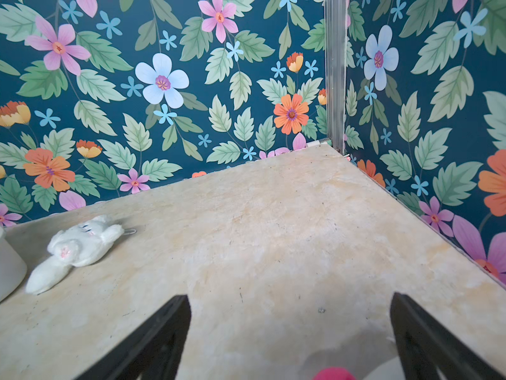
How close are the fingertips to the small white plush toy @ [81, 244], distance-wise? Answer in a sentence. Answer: The small white plush toy @ [81, 244] is located 32.8 centimetres from the end effector's fingertips.
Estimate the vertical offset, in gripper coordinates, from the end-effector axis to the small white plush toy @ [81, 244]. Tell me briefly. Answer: Go 10.4 centimetres down.
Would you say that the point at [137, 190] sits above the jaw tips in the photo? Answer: Yes.
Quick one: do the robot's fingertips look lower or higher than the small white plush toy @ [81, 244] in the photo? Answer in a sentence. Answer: The robot's fingertips are lower in the photo.
